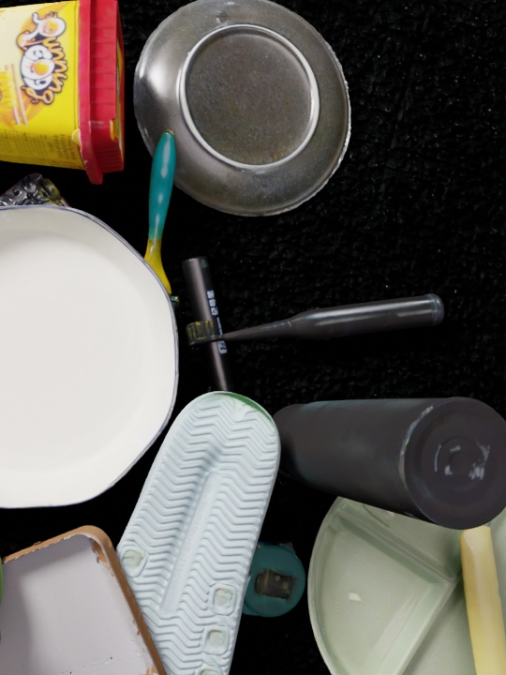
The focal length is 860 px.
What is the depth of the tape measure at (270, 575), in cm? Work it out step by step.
Edge pixels: (273, 544), (273, 617)
True span across the view ≈ 5.5 cm
Span in pixels = 617 − 544 = 73 px
Distance = focal length × true span ÷ span in pixels = 860 × 5.5 ÷ 73 = 64.8 cm
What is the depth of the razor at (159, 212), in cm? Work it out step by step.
Edge pixels: (170, 131), (166, 291)
True span across the view ≈ 11.9 cm
Span in pixels = √((170 − 166)² + (291 − 131)²) = 160 px
Distance = focal length × true span ÷ span in pixels = 860 × 11.9 ÷ 160 = 64.0 cm
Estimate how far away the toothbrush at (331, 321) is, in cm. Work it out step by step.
Edge pixels: (188, 339), (443, 308)
True span across the view ≈ 19.7 cm
Span in pixels = √((443 − 188)² + (339 − 308)²) = 257 px
Distance = focal length × true span ÷ span in pixels = 860 × 19.7 ÷ 257 = 65.9 cm
